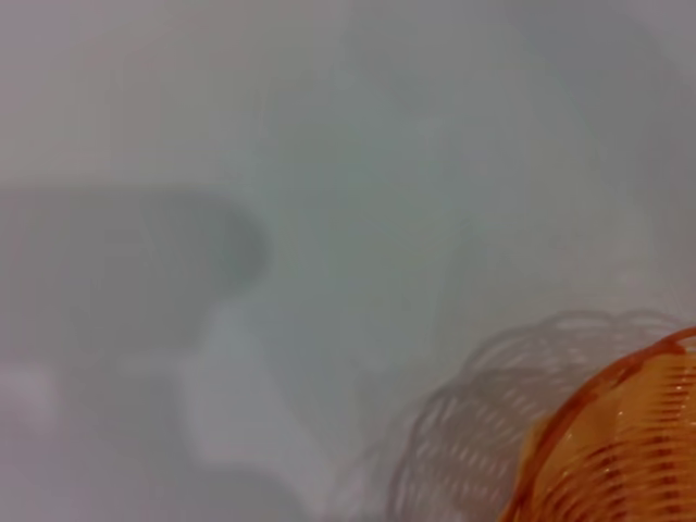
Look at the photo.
Depth of the spot at pixel (377, 470) from the viewer, in millimetres? No need to be exact.
203
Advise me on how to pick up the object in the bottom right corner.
Grip it gently by the rim.
Quick check: how far is the spot at pixel (232, 146) from the yellow basket at (620, 445), in millimetres? No need to be exact.
153
Checking: how far is the spot at pixel (247, 94) from the spot at pixel (246, 324), in millimetres? No need to be exact.
77
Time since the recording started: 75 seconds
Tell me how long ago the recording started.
75 seconds ago
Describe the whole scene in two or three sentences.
A plain, pale grey surface fills most of the view, with soft shadows on the left. In the bottom right corner is part of an orange woven basket, which casts a lattice-patterned shadow beside it.
What's the range from the camera to the yellow basket at (620, 445), in millimetres? No need to be exact.
205
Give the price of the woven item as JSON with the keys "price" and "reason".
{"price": null, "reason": "The photo doesn't show what it cost."}
